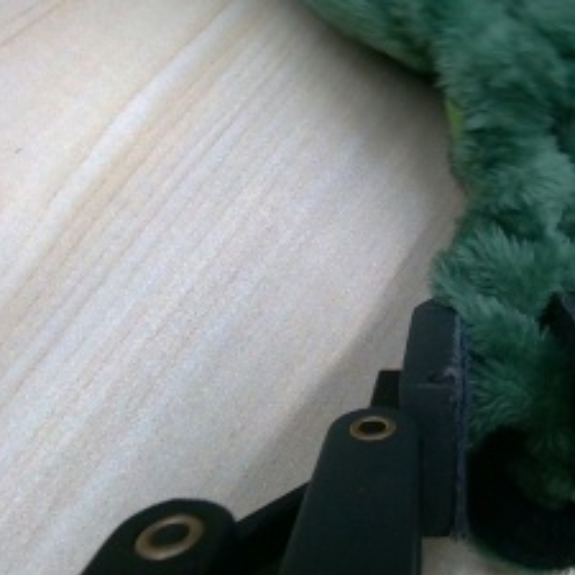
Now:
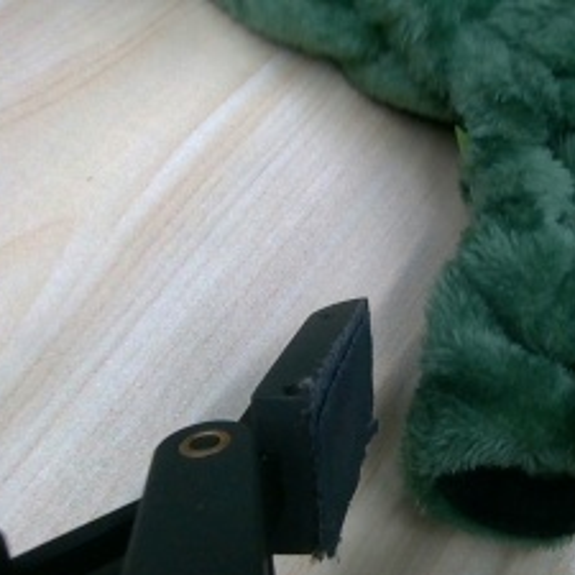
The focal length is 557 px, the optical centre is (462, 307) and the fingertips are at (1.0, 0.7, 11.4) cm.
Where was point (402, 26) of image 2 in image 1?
out of view
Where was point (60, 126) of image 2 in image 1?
out of view
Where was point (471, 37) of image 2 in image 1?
out of view
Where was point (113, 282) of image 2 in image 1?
[50, 268]
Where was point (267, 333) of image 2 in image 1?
[226, 321]
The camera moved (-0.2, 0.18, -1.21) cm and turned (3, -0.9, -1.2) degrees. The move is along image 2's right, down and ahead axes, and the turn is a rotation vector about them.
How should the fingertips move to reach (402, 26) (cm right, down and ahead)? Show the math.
Same point in image 1: out of view, so can't triangulate
Depth by eye ≈ 13.0 cm
Right of the camera = (x − centre x) × depth ÷ focal length = (402 − 462) × 13.0 ÷ 557 = -1.4 cm
Down from the camera = (y − centre y) × depth ÷ focal length = (26 − 307) × 13.0 ÷ 557 = -6.6 cm
From the fingertips = (right, down, depth) − fingertips = (-1.4, -6.6, 13.0) − (1.0, 0.7, 11.4) = (-2.4, -7.3, 1.6) cm
Between the fingers? no
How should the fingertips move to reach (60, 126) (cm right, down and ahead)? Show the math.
Same point in image 1: out of view, so can't triangulate
Depth by eye ≈ 13.1 cm
Right of the camera ≈ -9.6 cm
Down from the camera ≈ -4.3 cm
From the fingertips = (right, down, depth) − fingertips = (-9.6, -4.3, 13.1) − (1.0, 0.7, 11.4) = (-10.6, -5.0, 1.7) cm
Between the fingers? no
